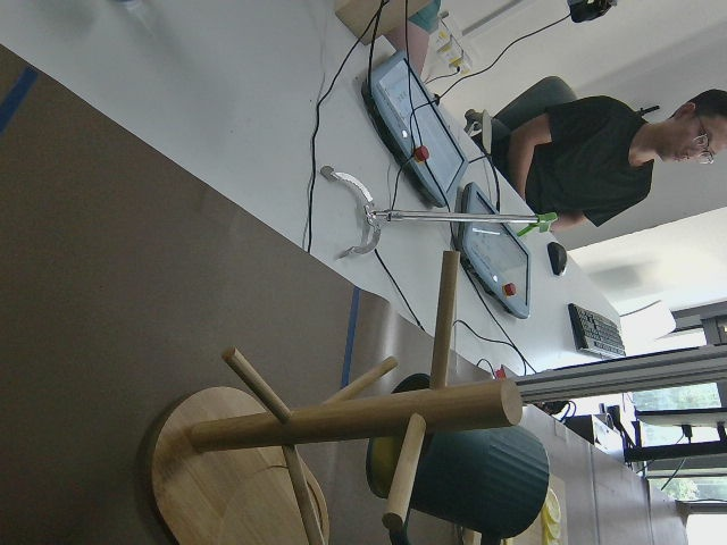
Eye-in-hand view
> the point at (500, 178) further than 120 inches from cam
no
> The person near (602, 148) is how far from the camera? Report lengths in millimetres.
1797 millimetres
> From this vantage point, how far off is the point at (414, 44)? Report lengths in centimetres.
130.6 centimetres
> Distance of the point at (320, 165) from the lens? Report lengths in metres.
0.853 metres
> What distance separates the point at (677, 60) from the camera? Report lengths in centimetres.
247.5 centimetres
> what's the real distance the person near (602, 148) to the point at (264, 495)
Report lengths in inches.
67.9 inches
